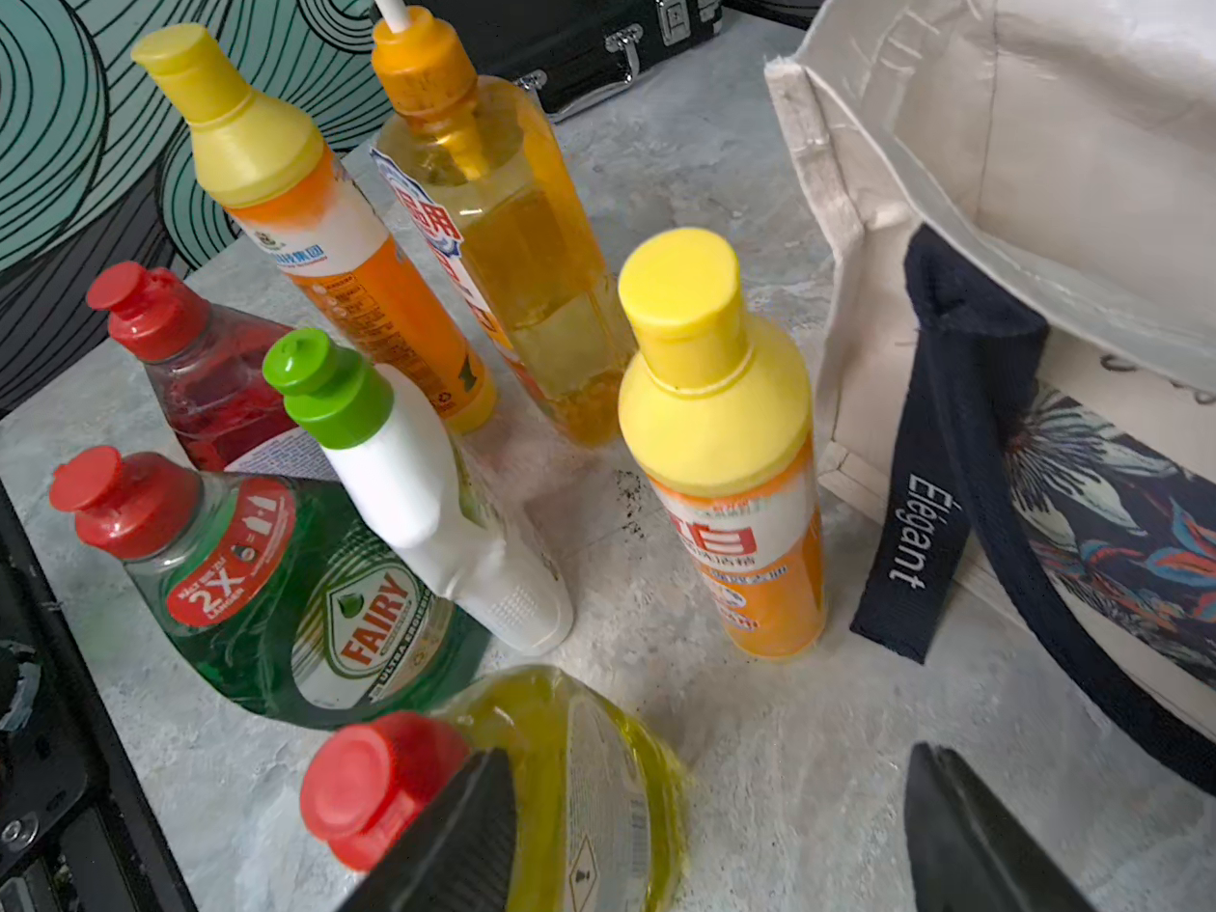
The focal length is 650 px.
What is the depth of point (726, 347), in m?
0.148
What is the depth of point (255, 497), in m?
0.229
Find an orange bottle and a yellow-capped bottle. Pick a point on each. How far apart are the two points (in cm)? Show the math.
Orange bottle: pixel (269, 171), depth ≈ 27.4 cm
Yellow-capped bottle: pixel (713, 388), depth ≈ 15.5 cm
Offset across the image ≈ 20.6 cm
Depth offset = 27.4 − 15.5 = 11.9 cm
Straight-line distance = √(offset across the image² + depth offset²) = √(20.6² + 11.9²) = 23.8 cm
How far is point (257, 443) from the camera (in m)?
0.287
